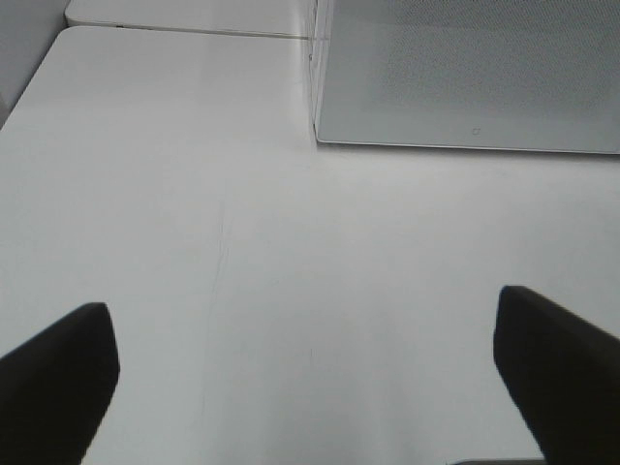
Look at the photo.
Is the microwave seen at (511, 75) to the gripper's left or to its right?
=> right
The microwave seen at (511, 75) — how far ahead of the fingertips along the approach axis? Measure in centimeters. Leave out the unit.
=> 39.3
